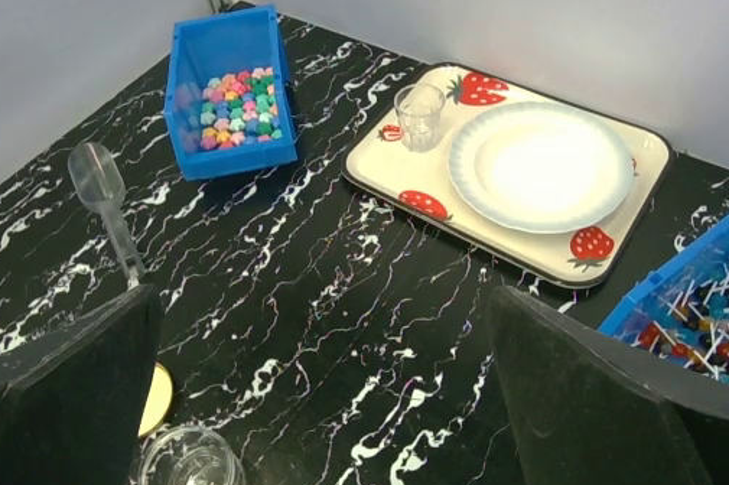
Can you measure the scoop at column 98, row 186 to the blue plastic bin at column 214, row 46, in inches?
10.9 in
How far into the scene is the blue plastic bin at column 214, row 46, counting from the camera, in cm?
85.6 cm
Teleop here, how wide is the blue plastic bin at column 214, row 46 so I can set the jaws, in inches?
6.3 in
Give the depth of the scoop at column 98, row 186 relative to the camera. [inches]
29.5 in
